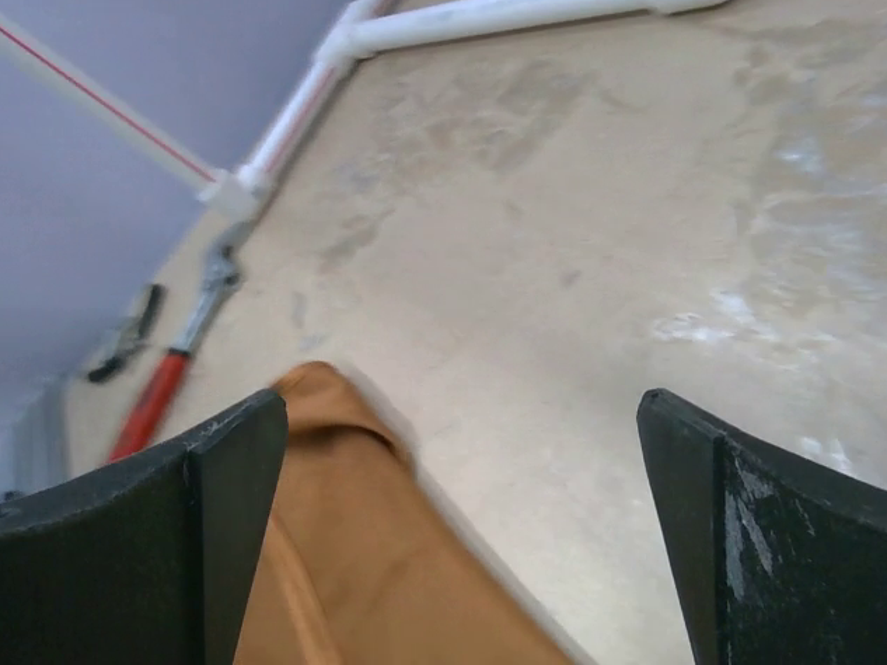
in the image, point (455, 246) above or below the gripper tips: above
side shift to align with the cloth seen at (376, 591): 3.8 centimeters left
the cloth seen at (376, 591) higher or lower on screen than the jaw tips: lower
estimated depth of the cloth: 26.0 centimeters
